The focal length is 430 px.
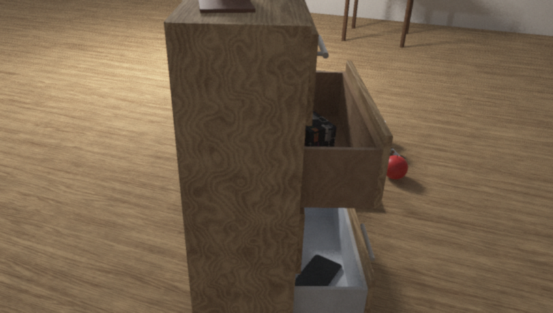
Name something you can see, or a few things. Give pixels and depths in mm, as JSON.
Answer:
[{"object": "tile", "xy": [226, 6], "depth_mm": 631}]

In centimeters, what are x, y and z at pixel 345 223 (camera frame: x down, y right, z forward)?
(15.7, 16.3, 101.8)

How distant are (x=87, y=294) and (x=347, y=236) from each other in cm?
59.3

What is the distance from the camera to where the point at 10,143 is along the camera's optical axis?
1547 mm

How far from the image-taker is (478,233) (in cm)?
118.3

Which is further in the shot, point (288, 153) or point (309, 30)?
point (288, 153)

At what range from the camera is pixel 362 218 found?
4.014ft

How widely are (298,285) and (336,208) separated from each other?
262mm

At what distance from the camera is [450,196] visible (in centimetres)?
133.2

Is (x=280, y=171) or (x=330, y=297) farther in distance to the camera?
(x=330, y=297)

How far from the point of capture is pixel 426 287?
1.00 m

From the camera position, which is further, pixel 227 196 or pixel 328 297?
pixel 328 297

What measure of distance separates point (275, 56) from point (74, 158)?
1128mm

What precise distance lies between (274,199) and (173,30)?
0.30 m

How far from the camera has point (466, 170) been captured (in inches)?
57.91

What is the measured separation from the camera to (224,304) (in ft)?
2.67

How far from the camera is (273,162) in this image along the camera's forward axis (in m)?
0.67

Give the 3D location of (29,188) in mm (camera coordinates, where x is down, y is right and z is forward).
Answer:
(97, -741, 1305)
